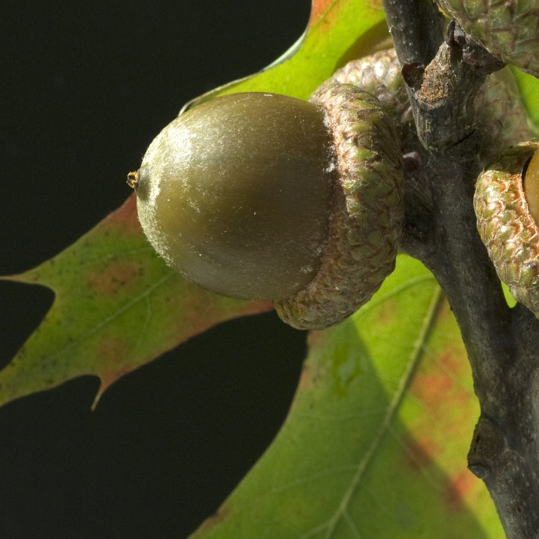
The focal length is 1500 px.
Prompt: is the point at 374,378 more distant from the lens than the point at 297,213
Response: Yes.

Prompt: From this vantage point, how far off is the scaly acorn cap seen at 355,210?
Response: 120 millimeters.

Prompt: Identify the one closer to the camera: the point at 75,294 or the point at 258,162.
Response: The point at 258,162.

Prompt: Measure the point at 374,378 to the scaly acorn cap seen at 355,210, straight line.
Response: 39 millimeters.

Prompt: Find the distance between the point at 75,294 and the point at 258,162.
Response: 32 millimeters.

